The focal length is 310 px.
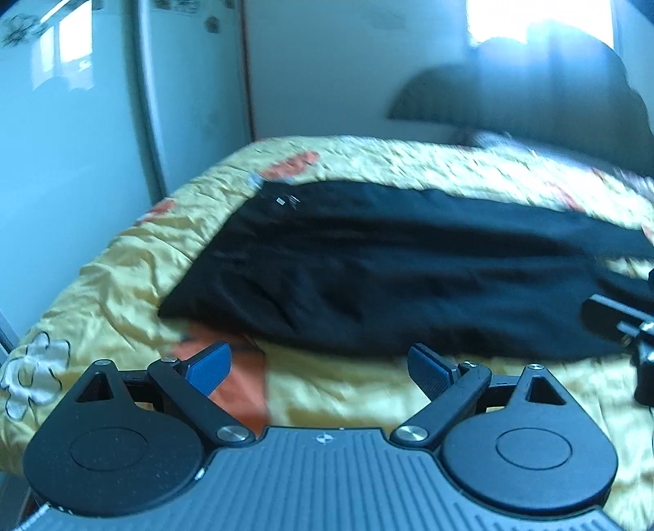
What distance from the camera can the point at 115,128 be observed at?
0.664 m

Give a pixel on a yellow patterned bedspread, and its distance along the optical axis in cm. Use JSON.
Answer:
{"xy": [122, 282], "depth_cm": 26.8}

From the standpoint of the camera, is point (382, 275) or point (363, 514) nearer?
point (363, 514)

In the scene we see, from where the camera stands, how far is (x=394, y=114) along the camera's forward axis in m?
1.355

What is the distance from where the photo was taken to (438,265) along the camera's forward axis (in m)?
0.302

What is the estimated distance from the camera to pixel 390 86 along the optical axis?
1283 mm

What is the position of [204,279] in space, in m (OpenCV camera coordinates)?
(-0.113, 0.004, 0.273)

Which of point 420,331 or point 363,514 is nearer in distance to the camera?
point 363,514

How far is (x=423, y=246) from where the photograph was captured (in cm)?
32.3

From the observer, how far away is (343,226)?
0.357 meters

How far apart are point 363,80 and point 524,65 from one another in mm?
858

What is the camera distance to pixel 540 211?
0.422 meters

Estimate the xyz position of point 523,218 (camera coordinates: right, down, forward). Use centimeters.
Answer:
(30.5, -8.7, 39.5)

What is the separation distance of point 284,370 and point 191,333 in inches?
3.41

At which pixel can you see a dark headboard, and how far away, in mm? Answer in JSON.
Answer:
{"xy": [531, 94], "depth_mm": 1092}

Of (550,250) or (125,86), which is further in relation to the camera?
(125,86)

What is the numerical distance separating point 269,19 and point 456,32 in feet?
3.099

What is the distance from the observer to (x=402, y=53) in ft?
3.835

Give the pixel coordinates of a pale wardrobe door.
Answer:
(61, 121)

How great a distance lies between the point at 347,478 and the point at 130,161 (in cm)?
101.8
